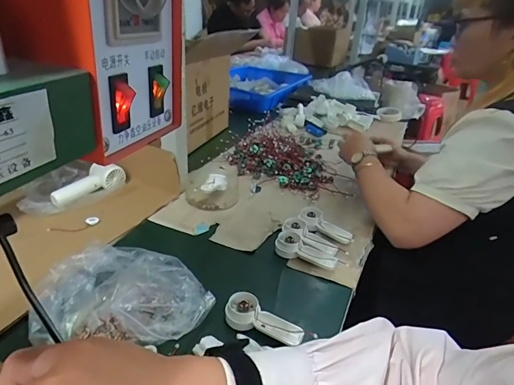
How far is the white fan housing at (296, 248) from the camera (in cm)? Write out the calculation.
Edge pixels: (274, 242), (336, 259)
True span ~ 11.1 cm
Apparent span = sqrt((336 - 274)**2 + (259 - 242)**2) = 64 px
Focal length ~ 370 px
Distance = focal length * true span / apparent span = 370 * 11.1 / 64 = 64.2 cm
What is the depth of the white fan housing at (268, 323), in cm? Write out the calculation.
Edge pixels: (225, 307), (304, 331)
True span ~ 11.2 cm
Apparent span = sqrt((304 - 225)**2 + (331 - 307)**2) = 83 px
Distance = focal length * true span / apparent span = 370 * 11.2 / 83 = 49.9 cm
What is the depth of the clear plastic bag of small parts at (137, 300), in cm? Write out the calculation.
Edge pixels: (37, 289), (215, 300)
True span ~ 24.3 cm
Apparent span = sqrt((215 - 37)**2 + (300 - 289)**2) = 178 px
Distance = focal length * true span / apparent span = 370 * 24.3 / 178 = 50.5 cm
